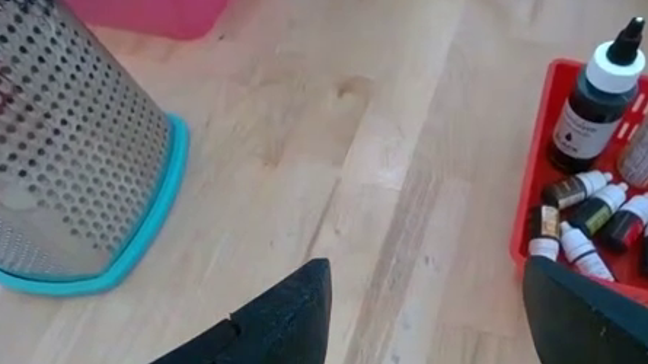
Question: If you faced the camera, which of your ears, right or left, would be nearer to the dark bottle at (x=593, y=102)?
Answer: left

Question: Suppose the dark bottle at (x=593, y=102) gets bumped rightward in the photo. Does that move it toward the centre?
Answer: no

